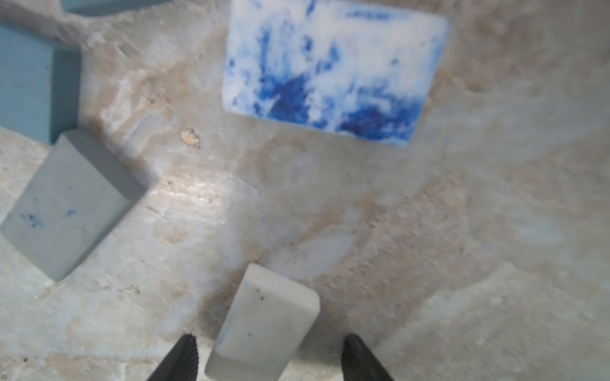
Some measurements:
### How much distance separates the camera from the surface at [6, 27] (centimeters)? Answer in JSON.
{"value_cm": 5.8}

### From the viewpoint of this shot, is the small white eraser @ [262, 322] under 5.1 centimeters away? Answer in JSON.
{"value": false}

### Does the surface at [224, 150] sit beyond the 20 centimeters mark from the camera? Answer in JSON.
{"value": false}

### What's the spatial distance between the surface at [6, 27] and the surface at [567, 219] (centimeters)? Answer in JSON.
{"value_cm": 14.9}

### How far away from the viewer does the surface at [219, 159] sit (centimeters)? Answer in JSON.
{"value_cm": 7.7}

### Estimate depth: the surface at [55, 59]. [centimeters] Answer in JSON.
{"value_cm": 6.1}

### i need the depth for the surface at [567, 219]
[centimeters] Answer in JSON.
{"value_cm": 8.1}

